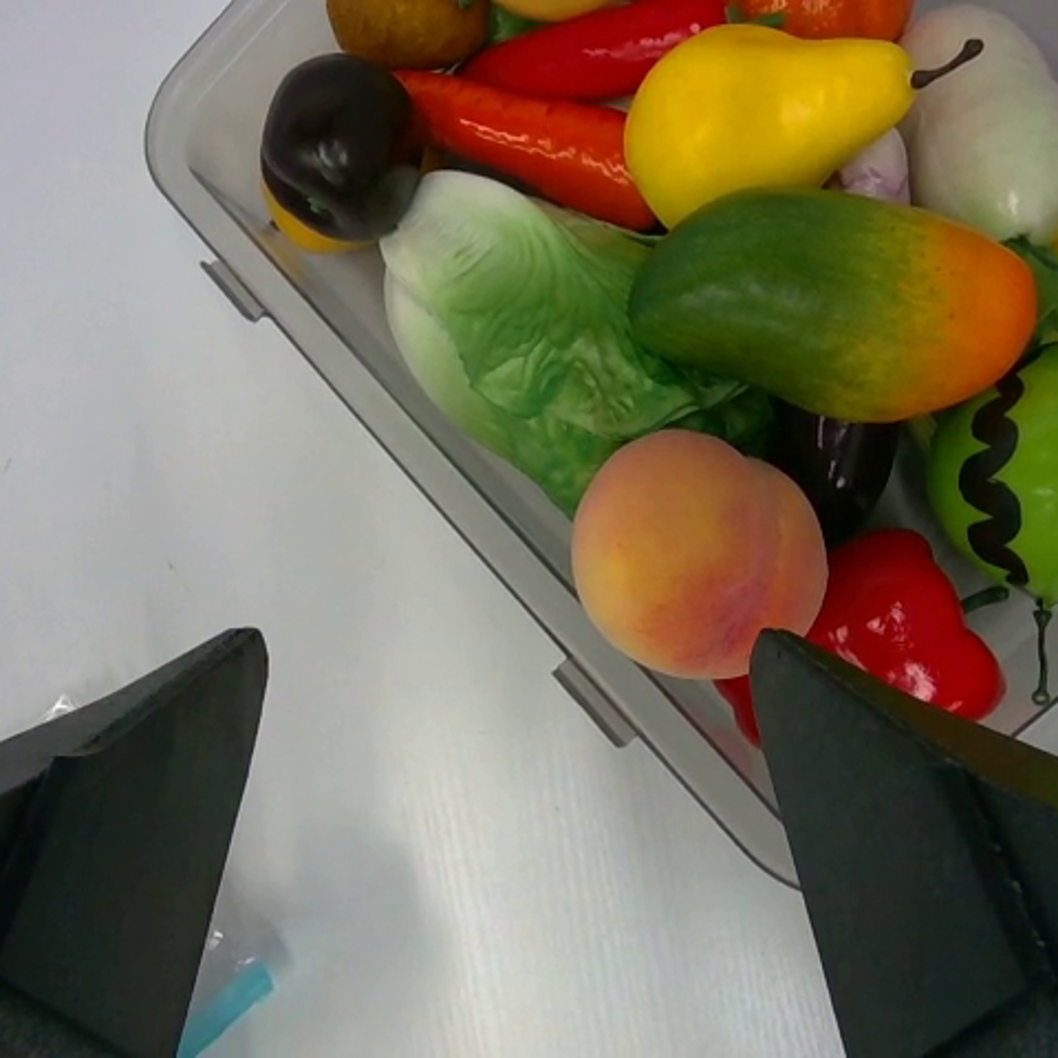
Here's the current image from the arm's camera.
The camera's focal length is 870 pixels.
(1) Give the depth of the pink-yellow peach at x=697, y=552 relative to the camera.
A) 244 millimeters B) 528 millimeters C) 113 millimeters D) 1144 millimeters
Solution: A
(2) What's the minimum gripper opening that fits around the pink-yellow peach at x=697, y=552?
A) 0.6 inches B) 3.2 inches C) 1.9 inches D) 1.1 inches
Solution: B
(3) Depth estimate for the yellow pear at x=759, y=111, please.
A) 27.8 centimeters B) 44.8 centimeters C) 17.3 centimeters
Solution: A
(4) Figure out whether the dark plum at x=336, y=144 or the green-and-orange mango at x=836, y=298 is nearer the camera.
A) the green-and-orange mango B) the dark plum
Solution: A
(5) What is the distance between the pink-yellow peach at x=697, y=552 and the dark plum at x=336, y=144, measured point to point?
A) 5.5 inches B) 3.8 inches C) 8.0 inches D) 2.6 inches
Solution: C
